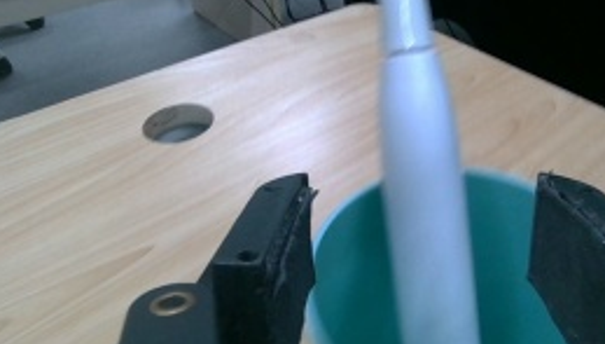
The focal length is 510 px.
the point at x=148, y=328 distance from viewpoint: 6.5 centimetres
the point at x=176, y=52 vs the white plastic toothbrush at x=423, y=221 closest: The white plastic toothbrush at x=423, y=221
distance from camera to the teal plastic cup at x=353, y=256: 16.4 centimetres
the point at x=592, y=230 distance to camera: 7.4 centimetres
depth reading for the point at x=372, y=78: 40.1 centimetres
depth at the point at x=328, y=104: 37.7 centimetres
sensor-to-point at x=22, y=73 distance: 162.1 centimetres
